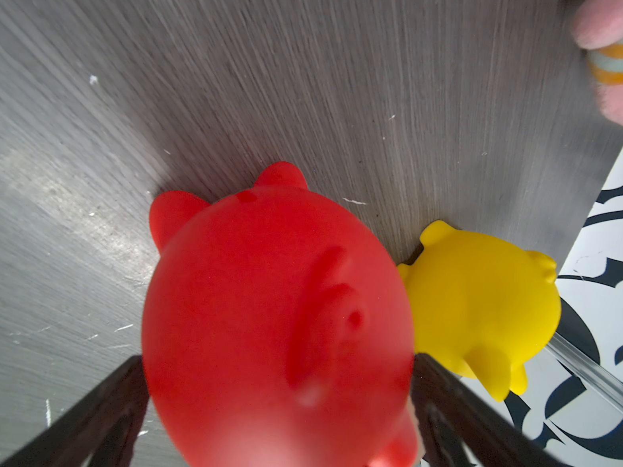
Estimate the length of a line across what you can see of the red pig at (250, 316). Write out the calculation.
Actual size ≈ 8.6 cm
Endpoints: (142, 320), (409, 312)
Apparent size = sqrt((409 - 142)^2 + (320 - 312)^2) = 267 px
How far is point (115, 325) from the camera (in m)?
0.17
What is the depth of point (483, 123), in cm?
19.7
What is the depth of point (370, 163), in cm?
17.5
